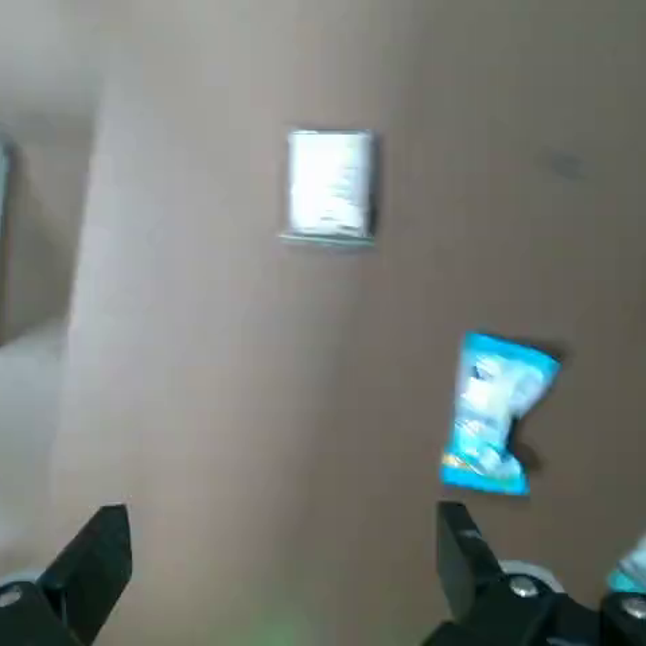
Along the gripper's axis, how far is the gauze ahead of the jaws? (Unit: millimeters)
376 mm.
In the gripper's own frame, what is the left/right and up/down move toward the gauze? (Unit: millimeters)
22 mm to the right, 150 mm up.
